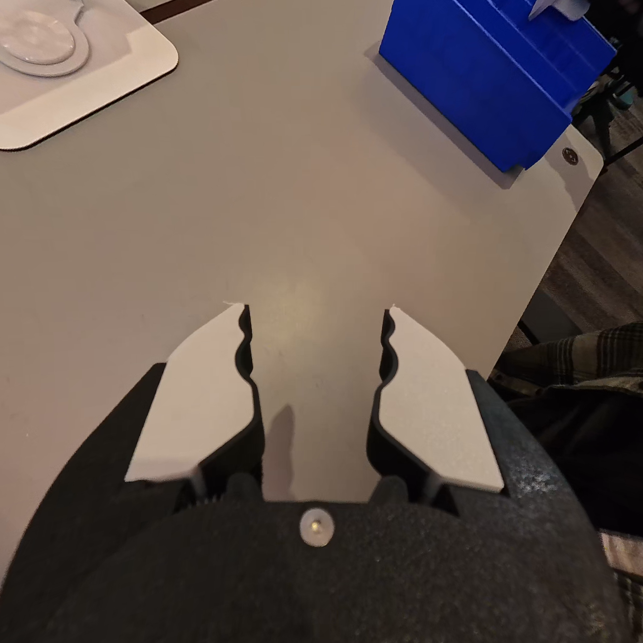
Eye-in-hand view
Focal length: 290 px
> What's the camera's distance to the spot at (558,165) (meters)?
Approximately 0.500 m.
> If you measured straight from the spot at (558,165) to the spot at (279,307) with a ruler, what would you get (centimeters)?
roughly 54.8 cm
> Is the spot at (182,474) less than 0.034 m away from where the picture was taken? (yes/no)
No
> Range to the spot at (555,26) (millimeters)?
Its depth is about 447 mm.
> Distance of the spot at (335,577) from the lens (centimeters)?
Close to 4.3 cm.
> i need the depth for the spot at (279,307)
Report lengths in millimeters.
303 mm from the camera.
